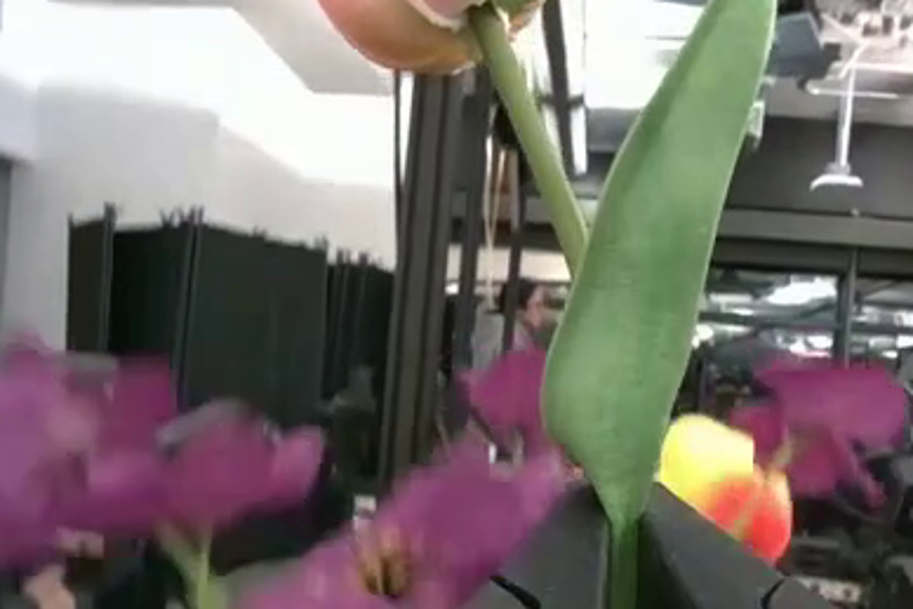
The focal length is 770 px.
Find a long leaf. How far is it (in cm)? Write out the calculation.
Pixel: (620, 353)
Edges: (549, 370), (673, 394)
Size in the image = √((673 - 549)² + (394 - 370)²) = 126 px
True size ≈ 1.7 cm
Depth = focal length × true size / size in the image = 770 × 1.7 / 126 = 10.4 cm
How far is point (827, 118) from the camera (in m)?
4.32
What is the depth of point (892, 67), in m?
3.51
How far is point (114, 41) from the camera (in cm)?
374.9
